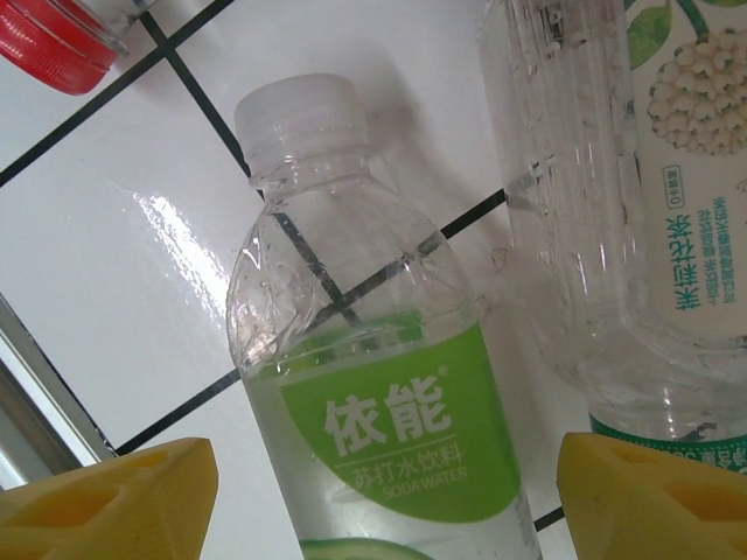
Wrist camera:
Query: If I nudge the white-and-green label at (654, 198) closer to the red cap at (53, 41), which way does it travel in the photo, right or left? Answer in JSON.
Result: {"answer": "left"}
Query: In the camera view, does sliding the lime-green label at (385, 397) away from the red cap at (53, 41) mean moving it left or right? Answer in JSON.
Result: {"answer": "right"}
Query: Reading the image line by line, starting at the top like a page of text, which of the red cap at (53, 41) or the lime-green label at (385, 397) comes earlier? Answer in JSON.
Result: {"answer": "the red cap"}
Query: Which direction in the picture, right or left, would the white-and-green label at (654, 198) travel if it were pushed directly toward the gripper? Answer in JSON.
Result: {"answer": "left"}
